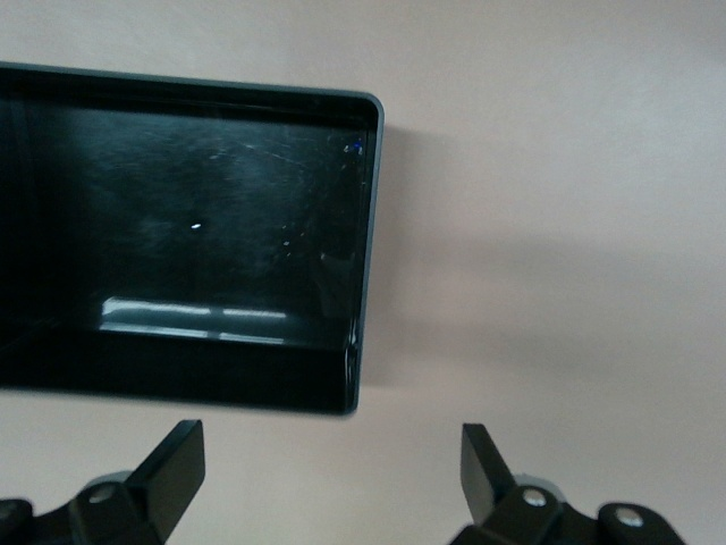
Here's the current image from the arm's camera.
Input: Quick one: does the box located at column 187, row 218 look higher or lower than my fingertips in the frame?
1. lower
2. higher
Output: 2
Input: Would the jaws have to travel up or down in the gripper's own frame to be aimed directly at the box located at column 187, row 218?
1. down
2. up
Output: 2
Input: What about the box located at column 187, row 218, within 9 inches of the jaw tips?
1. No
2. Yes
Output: 1
